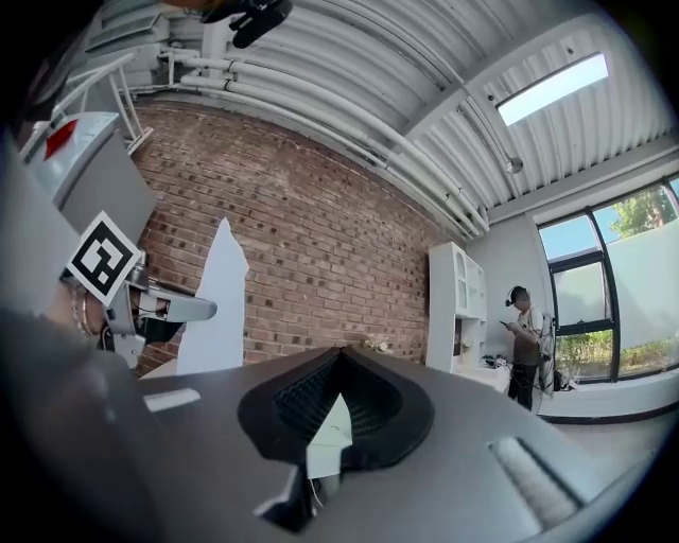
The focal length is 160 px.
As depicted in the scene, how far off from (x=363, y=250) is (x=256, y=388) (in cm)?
115.4

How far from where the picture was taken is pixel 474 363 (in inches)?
48.69

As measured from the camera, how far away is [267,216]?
2.918 feet

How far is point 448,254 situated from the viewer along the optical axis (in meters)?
1.298

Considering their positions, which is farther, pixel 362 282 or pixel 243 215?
pixel 362 282

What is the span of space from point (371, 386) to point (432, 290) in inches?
59.77

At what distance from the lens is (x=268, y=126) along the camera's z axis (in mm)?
1006

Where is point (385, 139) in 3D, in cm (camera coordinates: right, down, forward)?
(44.1, -132.7, 134.0)

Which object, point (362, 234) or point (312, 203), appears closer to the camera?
point (312, 203)

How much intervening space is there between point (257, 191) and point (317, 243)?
1.693 ft

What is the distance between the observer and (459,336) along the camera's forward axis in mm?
1489

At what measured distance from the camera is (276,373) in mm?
67

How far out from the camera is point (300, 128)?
3.626 ft

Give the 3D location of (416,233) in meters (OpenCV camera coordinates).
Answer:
(0.770, -0.371, 1.560)

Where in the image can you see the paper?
[228, 278]

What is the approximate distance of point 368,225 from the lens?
1255 millimetres

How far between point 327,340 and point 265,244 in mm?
671

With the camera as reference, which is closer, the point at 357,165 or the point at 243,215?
the point at 243,215
